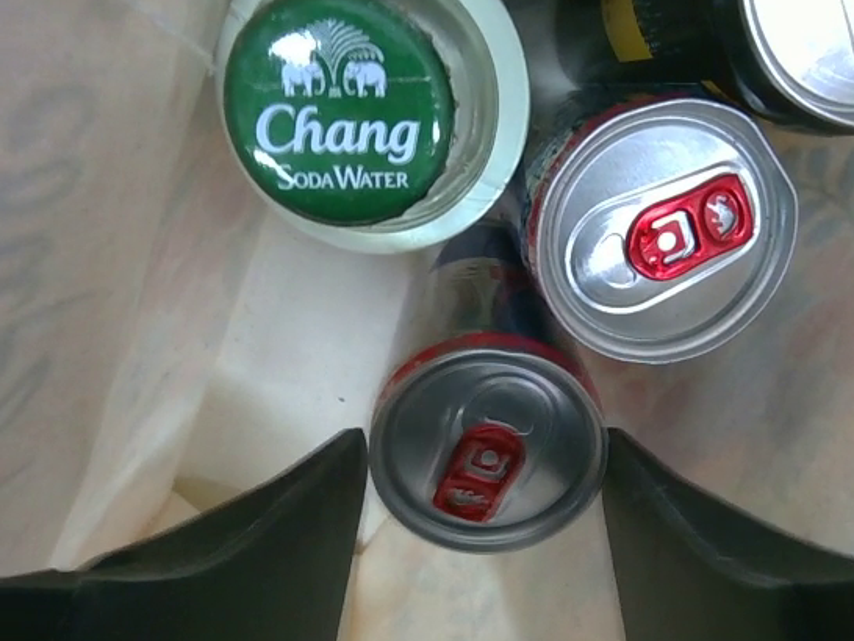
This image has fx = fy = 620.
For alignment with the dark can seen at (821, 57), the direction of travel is right.
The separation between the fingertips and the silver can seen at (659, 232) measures 7 cm.
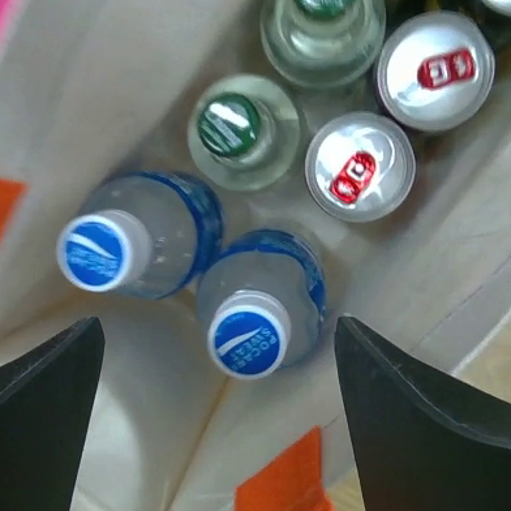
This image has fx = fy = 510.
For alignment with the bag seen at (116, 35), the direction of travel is left.
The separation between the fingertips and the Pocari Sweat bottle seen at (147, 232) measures 7 cm.
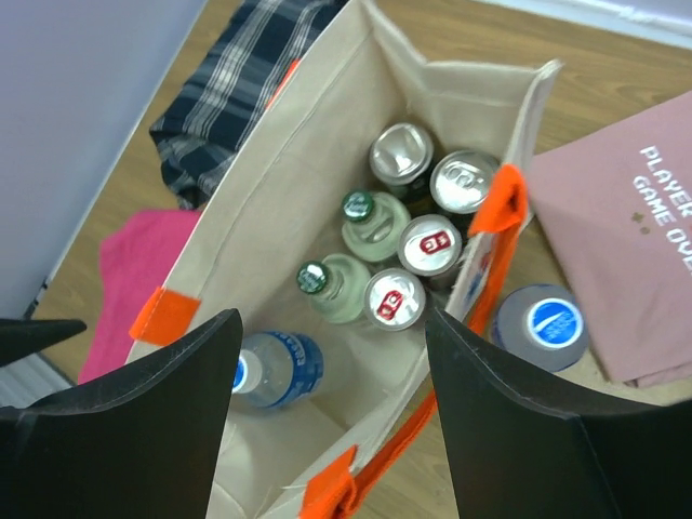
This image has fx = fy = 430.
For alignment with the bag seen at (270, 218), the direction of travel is left.
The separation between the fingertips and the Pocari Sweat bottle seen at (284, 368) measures 20 cm.
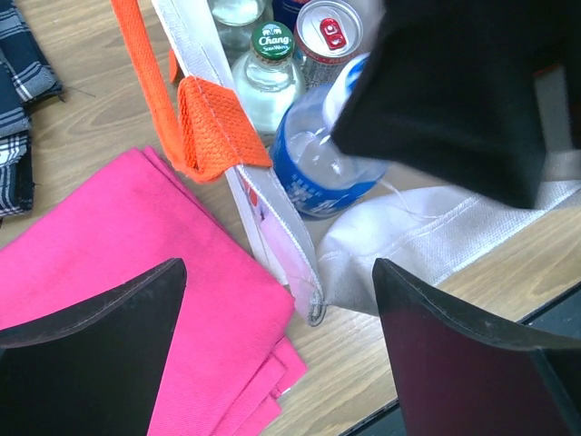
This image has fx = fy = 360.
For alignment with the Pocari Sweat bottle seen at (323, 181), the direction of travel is right.
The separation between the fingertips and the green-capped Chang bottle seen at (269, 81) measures 15 cm.
